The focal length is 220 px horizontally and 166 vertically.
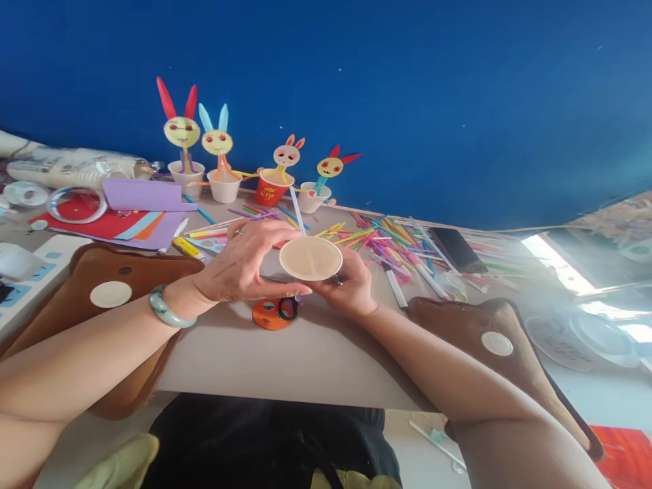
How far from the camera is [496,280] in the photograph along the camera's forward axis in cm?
57.0

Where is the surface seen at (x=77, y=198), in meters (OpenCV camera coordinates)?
(-0.431, -0.109, 0.289)

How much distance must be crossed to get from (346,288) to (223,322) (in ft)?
0.588

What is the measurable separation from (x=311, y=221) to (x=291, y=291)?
31.3 centimetres

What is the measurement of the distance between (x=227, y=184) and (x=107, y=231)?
244 mm

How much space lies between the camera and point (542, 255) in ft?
2.453

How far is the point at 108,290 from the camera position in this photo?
19.3 cm

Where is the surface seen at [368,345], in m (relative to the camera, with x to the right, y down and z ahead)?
(0.059, 0.198, 0.345)

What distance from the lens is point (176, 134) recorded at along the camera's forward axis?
313 millimetres

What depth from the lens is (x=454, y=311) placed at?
1.337 ft

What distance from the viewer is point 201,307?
0.212 meters

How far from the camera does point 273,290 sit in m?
0.218

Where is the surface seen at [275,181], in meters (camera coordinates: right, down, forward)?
(-0.105, -0.175, 0.436)

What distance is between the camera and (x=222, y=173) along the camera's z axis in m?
0.394

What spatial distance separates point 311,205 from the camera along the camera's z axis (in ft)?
1.658

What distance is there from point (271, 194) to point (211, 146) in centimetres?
16.1

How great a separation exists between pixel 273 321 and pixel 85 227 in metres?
0.373
